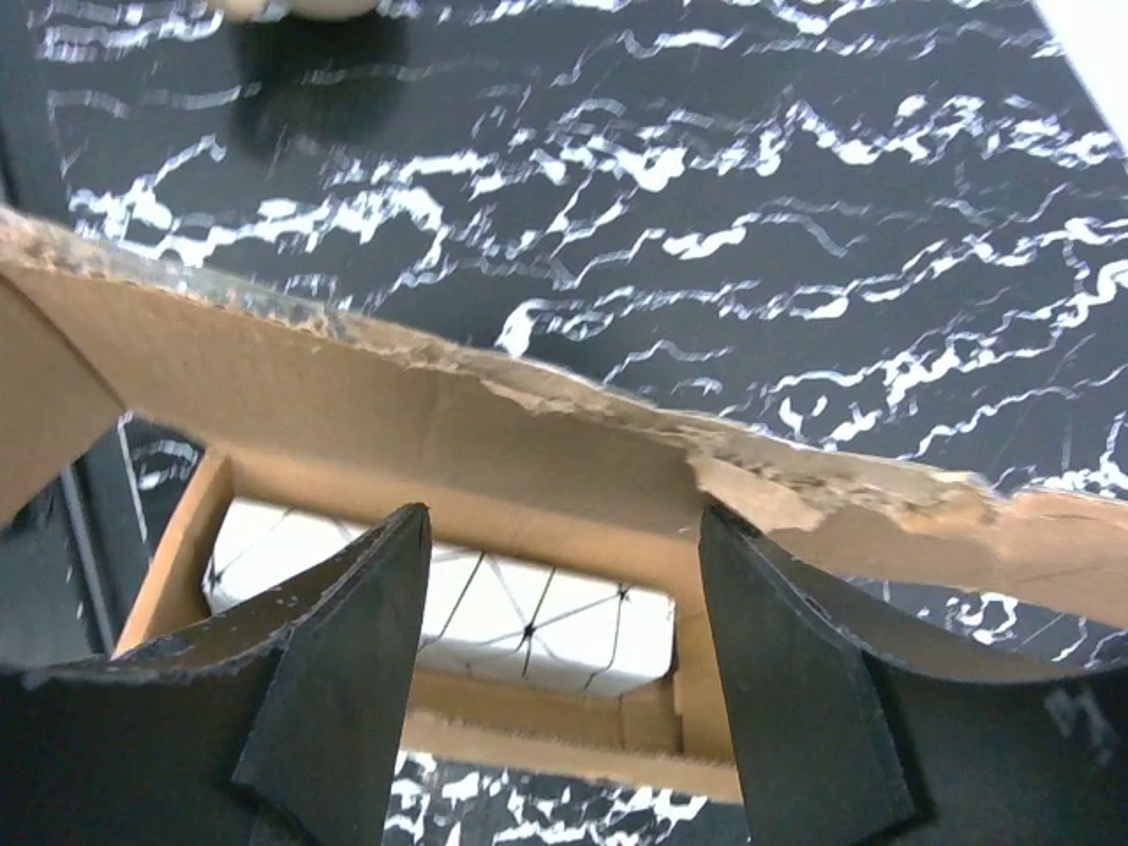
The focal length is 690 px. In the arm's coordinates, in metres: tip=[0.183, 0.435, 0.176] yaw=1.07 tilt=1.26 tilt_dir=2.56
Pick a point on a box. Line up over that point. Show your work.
Box: pixel (342, 415)
Where the gripper would land: (491, 591)
Gap right in the picture: about -0.047 m
Gap up in the picture: about 0.013 m
Picture right, in the arm's axes = (cos(yaw), sin(yaw)) = (cos(1.07), sin(1.07)) = (0.480, 0.877)
Picture up, in the arm's axes = (-sin(yaw), cos(yaw)) = (-0.877, 0.480)
Move = gap right * picture right + gap up * picture up = -0.047 * (0.480, 0.877) + 0.013 * (-0.877, 0.480) = (-0.034, -0.035) m
New position = tip + move = (0.183, 0.435) + (-0.034, -0.035) = (0.149, 0.400) m
Length of the move = sqrt((-0.034)^2 + (-0.035)^2) = 0.049 m
Lined up to begin with (within 0.02 m)? 0.049 >= 0.02, so no
